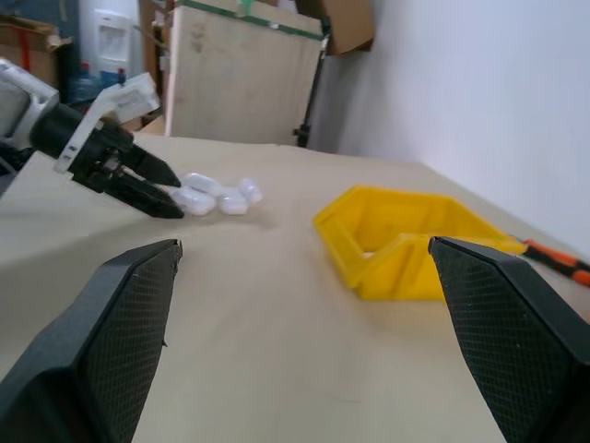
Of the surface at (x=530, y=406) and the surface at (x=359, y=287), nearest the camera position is the surface at (x=530, y=406).
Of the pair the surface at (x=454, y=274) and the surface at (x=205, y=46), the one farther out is the surface at (x=205, y=46).
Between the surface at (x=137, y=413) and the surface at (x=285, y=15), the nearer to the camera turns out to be the surface at (x=137, y=413).
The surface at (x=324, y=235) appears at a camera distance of 41.4 centimeters.
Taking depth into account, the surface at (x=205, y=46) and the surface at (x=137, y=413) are 105.9 centimeters apart.
